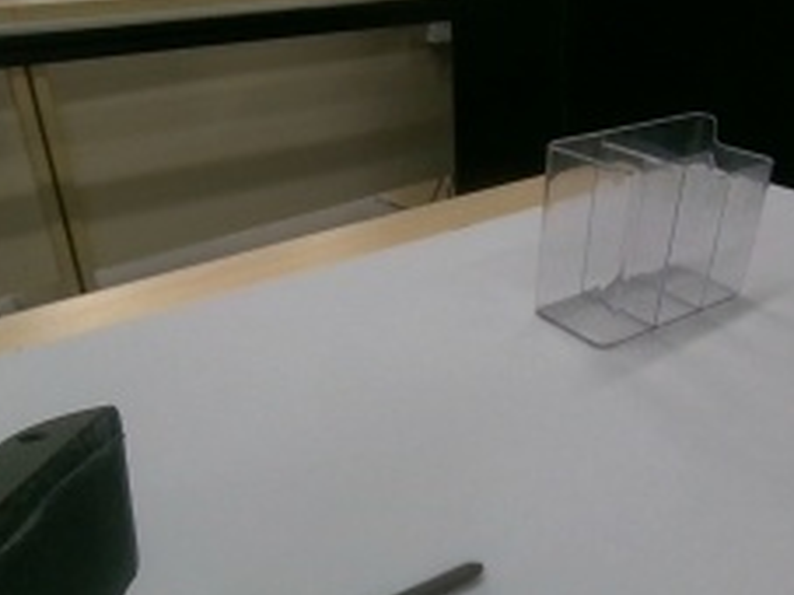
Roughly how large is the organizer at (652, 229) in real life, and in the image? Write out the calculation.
Physical size ≈ 12.7 cm
Opposite edges: (645, 330), (662, 121)
Size in the image = √((662 - 645)² + (330 - 121)²) = 210 px
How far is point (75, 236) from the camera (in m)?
1.461
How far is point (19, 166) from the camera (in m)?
1.350
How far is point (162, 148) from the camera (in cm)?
148.8
